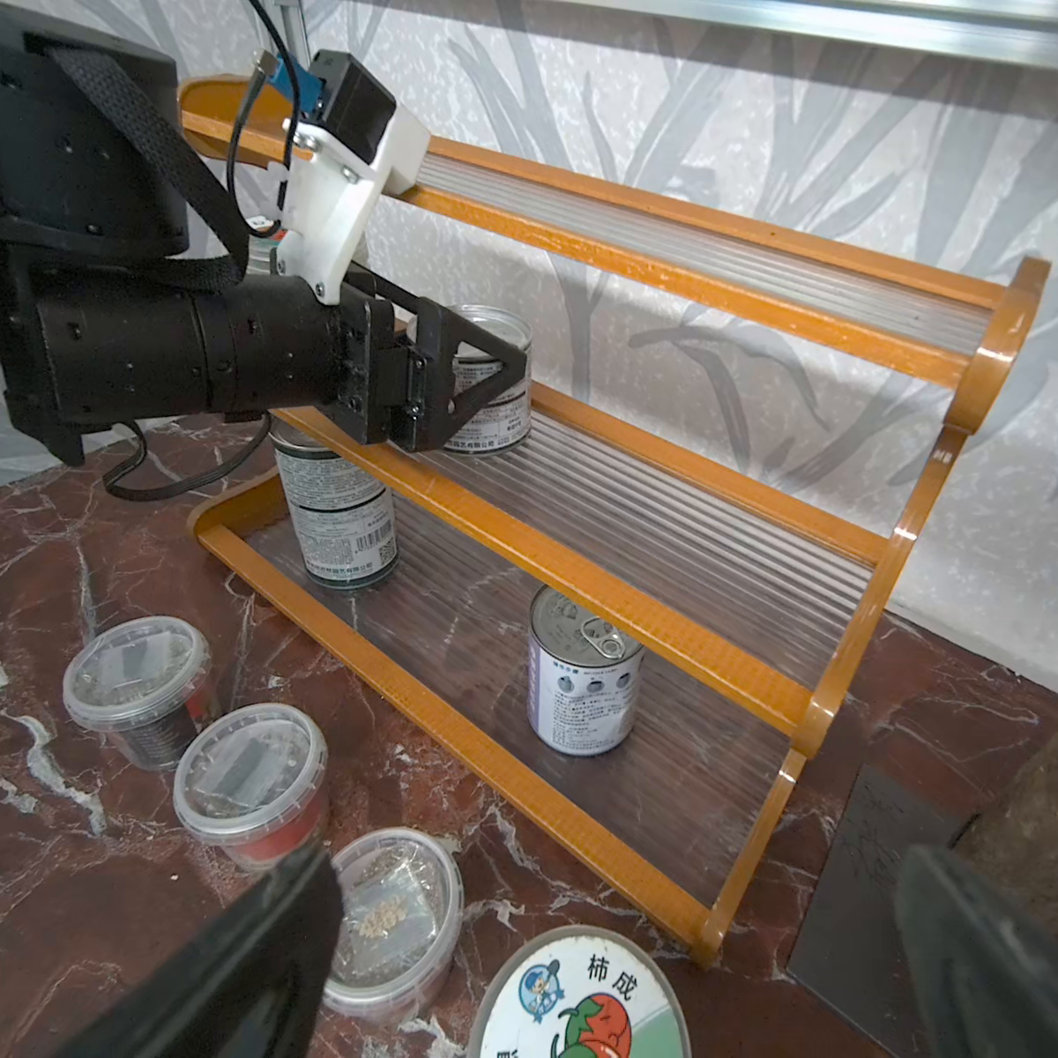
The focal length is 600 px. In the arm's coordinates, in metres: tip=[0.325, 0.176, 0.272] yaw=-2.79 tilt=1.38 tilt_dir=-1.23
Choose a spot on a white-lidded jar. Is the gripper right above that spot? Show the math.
White-lidded jar: pixel (584, 1002)
Where the gripper would land: below the picture
Offset right in the picture ≈ 0.001 m
Offset up in the picture ≈ 0.035 m
Picture right, in the arm's axes = (cos(yaw), sin(yaw)) = (cos(-2.79), sin(-2.79)) = (-0.939, -0.344)
Picture up, in the arm's axes = (-sin(yaw), cos(yaw)) = (0.344, -0.939)
Move = offset right * picture right + offset up * picture up = 0.001 * (-0.939, -0.344) + 0.035 * (0.344, -0.939) = (0.011, -0.033) m
New position = tip + move = (0.325, 0.176) + (0.011, -0.033) = (0.336, 0.143) m
Length of the move = sqrt(0.011^2 + (-0.033)^2) = 0.035 m
Lined up (within 0.02 m)? 0.035 >= 0.02, so no
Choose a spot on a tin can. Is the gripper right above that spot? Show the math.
Tin can: pixel (497, 424)
Where the gripper would land: below the picture
Offset right in the picture ≈ -0.072 m
Offset up in the picture ≈ 0.289 m
Picture right, in the arm's axes = (cos(yaw), sin(yaw)) = (cos(-2.79), sin(-2.79)) = (-0.939, -0.344)
Picture up, in the arm's axes = (-sin(yaw), cos(yaw)) = (0.344, -0.939)
Move = offset right * picture right + offset up * picture up = -0.072 * (-0.939, -0.344) + 0.289 * (0.344, -0.939) = (0.167, -0.247) m
New position = tip + move = (0.325, 0.176) + (0.167, -0.247) = (0.492, -0.071) m
Length of the move = sqrt(0.167^2 + (-0.247)^2) = 0.298 m
Lined up (within 0.02 m)? 0.298 >= 0.02, so no
